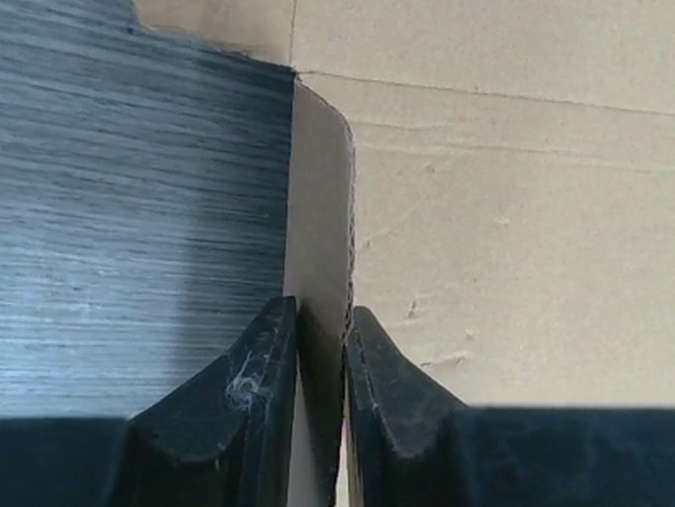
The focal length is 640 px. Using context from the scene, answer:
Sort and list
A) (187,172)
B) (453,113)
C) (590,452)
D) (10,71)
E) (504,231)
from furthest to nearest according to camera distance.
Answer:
(504,231), (453,113), (187,172), (10,71), (590,452)

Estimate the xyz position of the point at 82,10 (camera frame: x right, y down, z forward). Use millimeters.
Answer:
(-62, -59, 151)

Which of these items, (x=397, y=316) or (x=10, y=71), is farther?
(x=397, y=316)

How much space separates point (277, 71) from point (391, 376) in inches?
4.31

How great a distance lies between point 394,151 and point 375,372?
0.11m

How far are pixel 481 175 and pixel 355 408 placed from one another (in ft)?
0.45

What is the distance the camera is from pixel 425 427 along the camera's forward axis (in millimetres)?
78

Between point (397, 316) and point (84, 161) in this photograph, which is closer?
point (84, 161)

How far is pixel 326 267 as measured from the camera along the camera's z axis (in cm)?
14.0

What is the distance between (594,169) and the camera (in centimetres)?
22.9

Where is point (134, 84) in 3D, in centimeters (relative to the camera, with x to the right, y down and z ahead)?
(-5.3, -4.4, 16.3)

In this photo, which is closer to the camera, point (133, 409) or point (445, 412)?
point (445, 412)

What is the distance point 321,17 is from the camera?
0.571 ft

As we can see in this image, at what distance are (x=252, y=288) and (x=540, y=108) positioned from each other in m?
0.11

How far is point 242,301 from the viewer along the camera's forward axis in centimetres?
20.4

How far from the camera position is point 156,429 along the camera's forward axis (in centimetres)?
7.5

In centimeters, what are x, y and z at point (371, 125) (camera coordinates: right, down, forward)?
(1.0, -3.8, 18.9)

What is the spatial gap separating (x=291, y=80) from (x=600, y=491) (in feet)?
0.53

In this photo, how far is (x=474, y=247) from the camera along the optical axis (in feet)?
0.71

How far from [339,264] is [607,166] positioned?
0.14 metres

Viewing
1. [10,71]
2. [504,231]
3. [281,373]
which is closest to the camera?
[281,373]

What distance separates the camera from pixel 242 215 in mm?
192

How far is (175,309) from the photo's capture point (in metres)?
0.20
